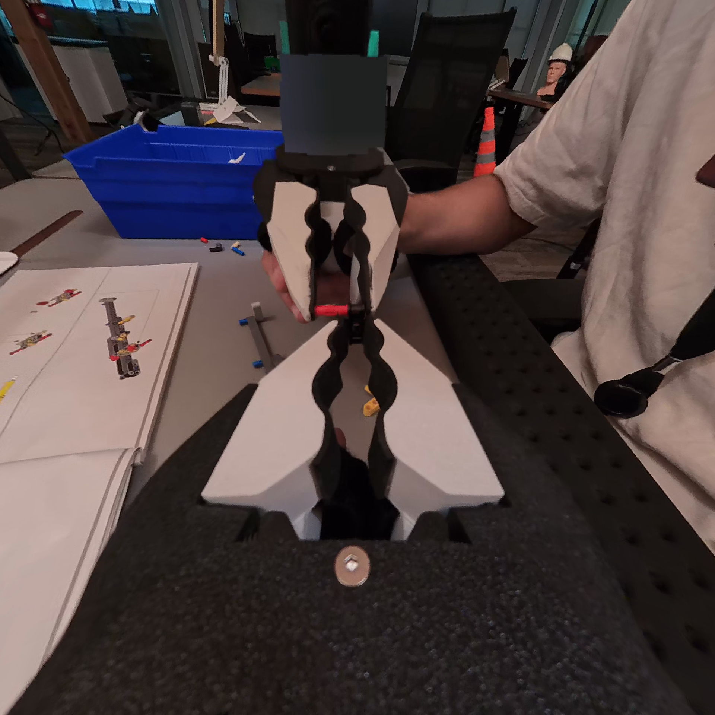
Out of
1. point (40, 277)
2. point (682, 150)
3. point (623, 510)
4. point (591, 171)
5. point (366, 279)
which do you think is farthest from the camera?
point (40, 277)

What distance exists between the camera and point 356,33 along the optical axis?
16.0cm

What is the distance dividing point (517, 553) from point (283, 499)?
1.83 inches

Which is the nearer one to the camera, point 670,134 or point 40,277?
point 670,134

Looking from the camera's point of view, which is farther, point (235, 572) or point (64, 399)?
point (64, 399)

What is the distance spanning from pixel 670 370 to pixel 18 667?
0.41m

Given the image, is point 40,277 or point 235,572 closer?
point 235,572

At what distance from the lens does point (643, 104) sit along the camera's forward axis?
0.24 m

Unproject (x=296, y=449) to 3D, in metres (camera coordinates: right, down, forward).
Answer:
(-0.015, 0.023, 0.074)

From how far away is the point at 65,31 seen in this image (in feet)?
12.89

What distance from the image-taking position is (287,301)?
0.20 metres

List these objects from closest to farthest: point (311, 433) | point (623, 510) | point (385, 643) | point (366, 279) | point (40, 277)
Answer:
point (385, 643) < point (311, 433) < point (366, 279) < point (623, 510) < point (40, 277)

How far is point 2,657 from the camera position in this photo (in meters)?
0.13

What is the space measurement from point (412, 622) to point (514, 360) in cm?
26.2

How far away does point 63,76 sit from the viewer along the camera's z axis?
9.666ft

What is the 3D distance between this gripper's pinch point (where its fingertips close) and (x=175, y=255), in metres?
0.37

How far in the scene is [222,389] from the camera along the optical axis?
0.825 ft

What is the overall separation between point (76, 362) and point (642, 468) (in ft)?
1.45

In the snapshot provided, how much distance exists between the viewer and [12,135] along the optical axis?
3.34 meters

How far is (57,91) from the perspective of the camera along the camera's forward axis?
2927 millimetres

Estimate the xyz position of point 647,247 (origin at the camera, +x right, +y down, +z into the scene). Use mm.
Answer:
(229, -87, 237)

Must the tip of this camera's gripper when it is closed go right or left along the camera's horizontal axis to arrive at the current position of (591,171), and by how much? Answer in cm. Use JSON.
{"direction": "right", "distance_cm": 23.6}

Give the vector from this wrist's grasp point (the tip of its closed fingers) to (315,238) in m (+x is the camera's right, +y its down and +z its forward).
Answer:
(-0.026, -0.061, 0.036)

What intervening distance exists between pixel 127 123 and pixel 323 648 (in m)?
0.90

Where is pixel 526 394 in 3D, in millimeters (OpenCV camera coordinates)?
(136, 29, 241)

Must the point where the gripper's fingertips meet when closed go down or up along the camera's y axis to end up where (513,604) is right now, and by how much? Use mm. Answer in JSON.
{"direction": "down", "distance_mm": 52}

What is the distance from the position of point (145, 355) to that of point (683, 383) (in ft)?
1.40
